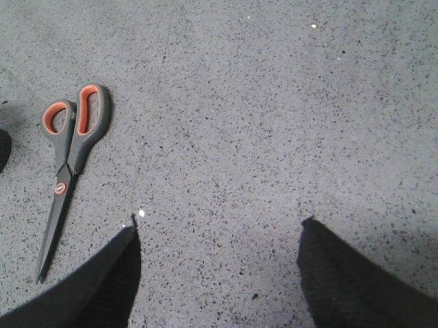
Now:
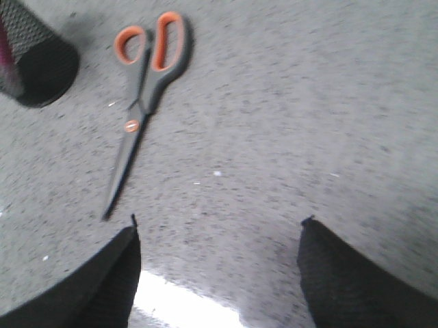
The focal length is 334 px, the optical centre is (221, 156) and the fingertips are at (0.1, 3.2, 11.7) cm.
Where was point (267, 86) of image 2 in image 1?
[177, 131]
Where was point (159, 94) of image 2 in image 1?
[86, 155]
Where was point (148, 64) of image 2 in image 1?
[73, 131]
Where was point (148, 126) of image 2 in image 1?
[77, 185]
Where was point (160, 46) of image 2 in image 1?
[83, 114]
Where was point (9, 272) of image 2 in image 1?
out of view
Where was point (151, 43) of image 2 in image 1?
[75, 113]
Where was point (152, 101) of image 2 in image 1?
[79, 162]
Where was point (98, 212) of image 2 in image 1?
[35, 276]
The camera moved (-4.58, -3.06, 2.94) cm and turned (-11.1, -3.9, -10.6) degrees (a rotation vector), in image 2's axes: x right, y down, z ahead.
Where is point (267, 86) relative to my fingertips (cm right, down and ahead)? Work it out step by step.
Same point in image 1: (177, 131)
Lens distortion: small
Corrected for the turn = (177, 131) rotated by (11.1, 3.9, 10.6) degrees = (210, 59)
Disparity in x = 210 - 267 = -57 px
Pixels from centre = 210 - 221 = -11 px
Depth = (focal length · move right - pixels from centre · move ahead) / disparity = (334 · (-4.58) - (-11) · 2.94) / (-57) = (-1529.72 - (-32.34)) / (-57) = -1497.38 / (-57) = 26.3 cm
Right of the camera = (x - centre x) · depth / focal length = (267 - 221) · 26.3 / 334 = 3.6 cm
Down from the camera = (y - centre y) · depth / focal length = (86 - 156) · 26.3 / 334 = -5.5 cm
Offset = (right, down, depth) - fingertips = (3.6, -5.5, 26.3) - (0.1, 3.2, 11.7) = (3.5, -8.7, 14.6) cm
Between the fingers? no
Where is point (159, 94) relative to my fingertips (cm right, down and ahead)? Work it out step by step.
Same point in image 1: (86, 155)
Lens distortion: small
Corrected for the turn = (86, 155) rotated by (11.1, 3.9, 10.6) degrees = (117, 68)
Disparity in x = 117 - 159 = -42 px
Pixels from centre = 117 - 221 = -104 px
Depth = (focal length · move right - pixels from centre · move ahead) / disparity = (334 · (-4.58) - (-104) · 2.94) / (-42) = (-1529.72 - (-305.76)) / (-42) = -1223.96 / (-42) = 29.1 cm
Right of the camera = (x - centre x) · depth / focal length = (159 - 221) · 29.1 / 334 = -5.4 cm
Down from the camera = (y - centre y) · depth / focal length = (94 - 156) · 29.1 / 334 = -5.4 cm
Offset = (right, down, depth) - fingertips = (-5.4, -5.4, 29.1) - (0.1, 3.2, 11.7) = (-5.5, -8.6, 17.4) cm
Between the fingers? no
